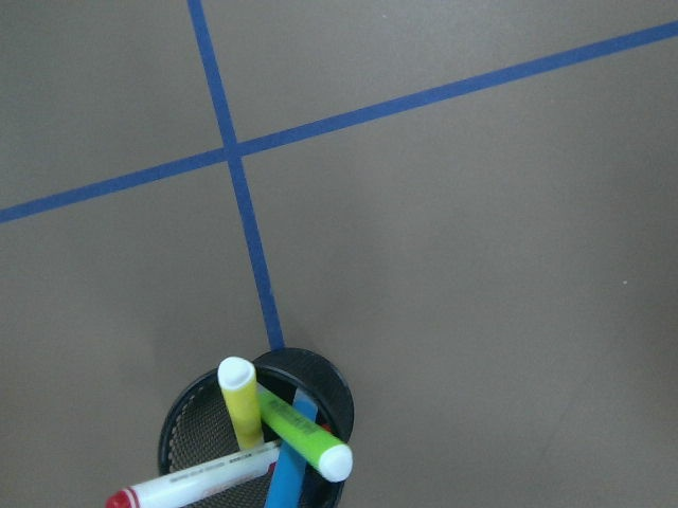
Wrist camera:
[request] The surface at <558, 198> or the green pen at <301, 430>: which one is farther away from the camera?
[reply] surface at <558, 198>
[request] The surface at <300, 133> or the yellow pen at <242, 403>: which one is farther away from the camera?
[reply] surface at <300, 133>
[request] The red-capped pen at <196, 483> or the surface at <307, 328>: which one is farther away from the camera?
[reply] surface at <307, 328>
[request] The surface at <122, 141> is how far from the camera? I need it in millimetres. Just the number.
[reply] 350
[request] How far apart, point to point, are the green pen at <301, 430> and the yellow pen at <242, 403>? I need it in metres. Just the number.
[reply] 0.029
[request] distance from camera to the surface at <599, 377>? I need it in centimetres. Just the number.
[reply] 30.3
